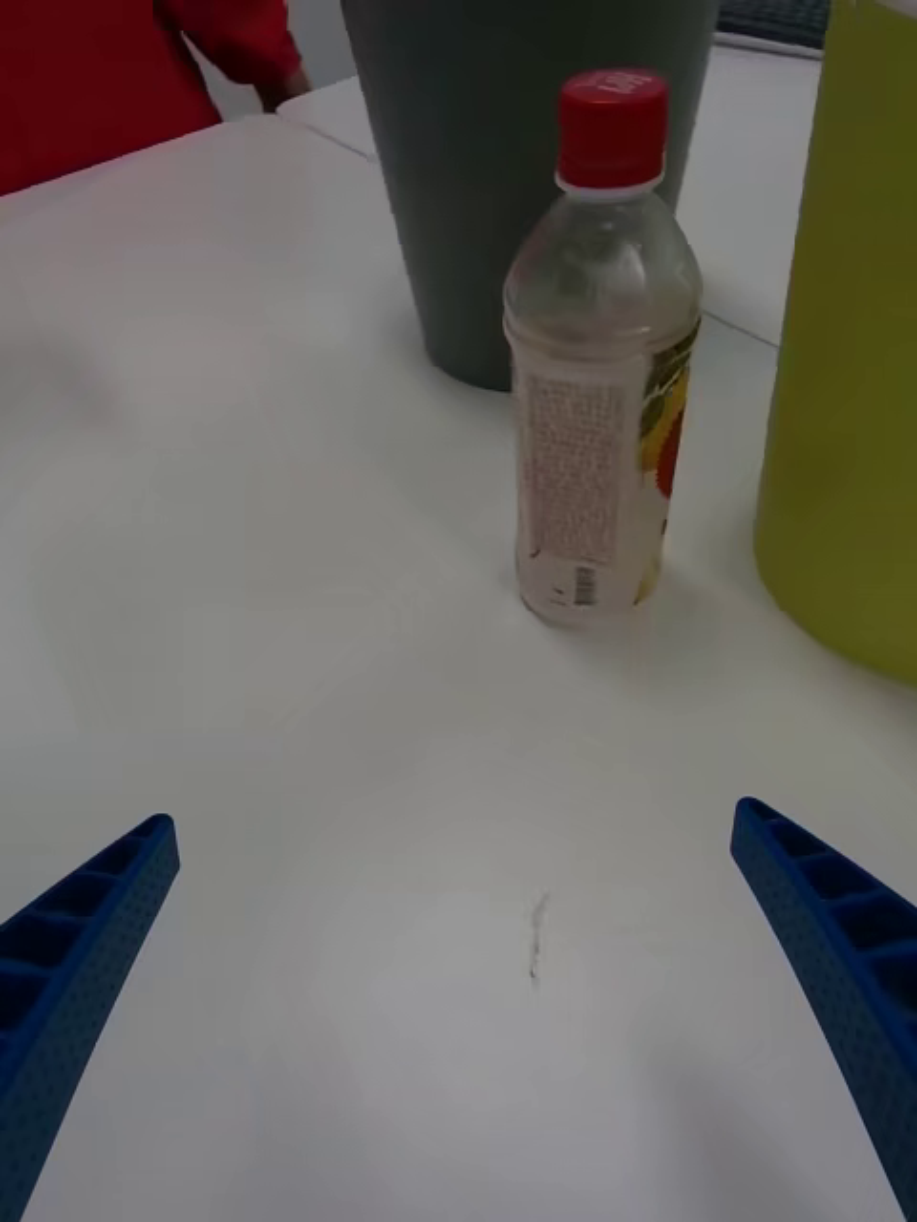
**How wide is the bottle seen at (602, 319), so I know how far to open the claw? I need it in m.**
0.060m

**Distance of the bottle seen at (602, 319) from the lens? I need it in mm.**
238mm

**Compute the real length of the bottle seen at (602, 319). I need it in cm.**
20.4cm

